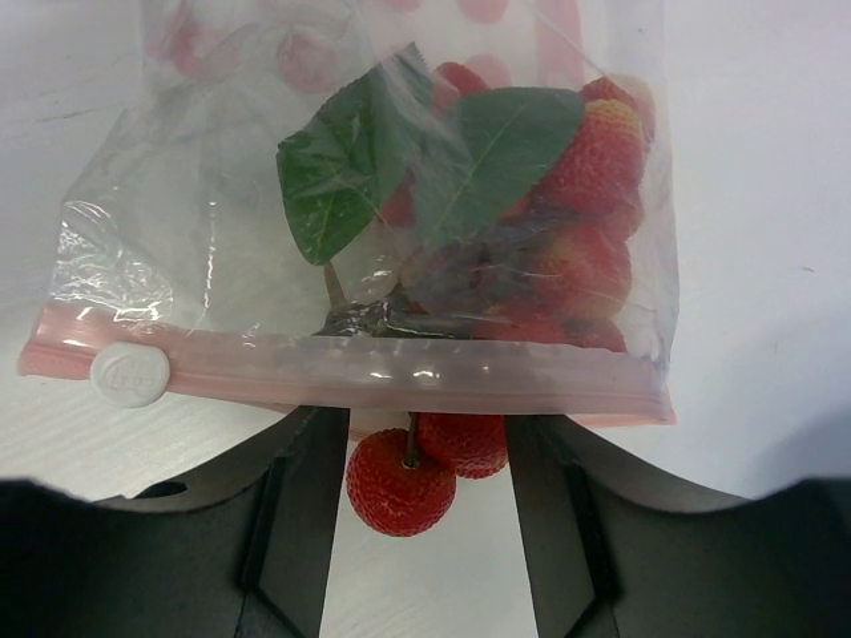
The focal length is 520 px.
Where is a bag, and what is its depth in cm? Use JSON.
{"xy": [396, 205], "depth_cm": 14.9}
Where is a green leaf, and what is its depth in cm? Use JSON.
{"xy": [341, 166], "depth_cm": 15.3}
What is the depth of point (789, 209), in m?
0.287
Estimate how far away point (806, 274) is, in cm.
28.8
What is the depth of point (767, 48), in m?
0.289
